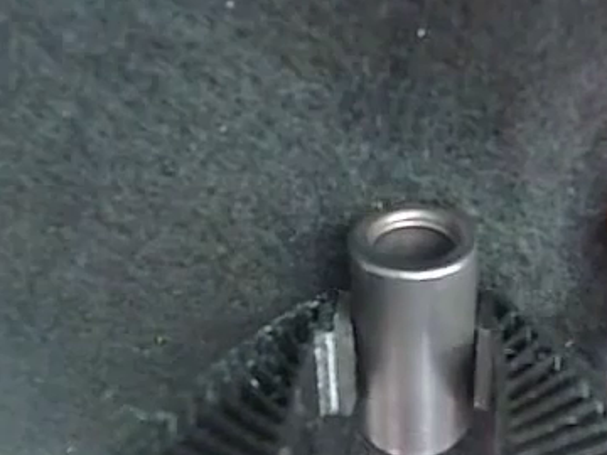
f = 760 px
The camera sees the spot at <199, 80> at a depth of 4 inches.
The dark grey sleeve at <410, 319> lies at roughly 4 inches from the camera.
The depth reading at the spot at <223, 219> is 5 inches.
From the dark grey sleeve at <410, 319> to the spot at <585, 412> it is 1 inch.
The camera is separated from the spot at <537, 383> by 4 inches.
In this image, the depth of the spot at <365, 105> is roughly 4 inches.
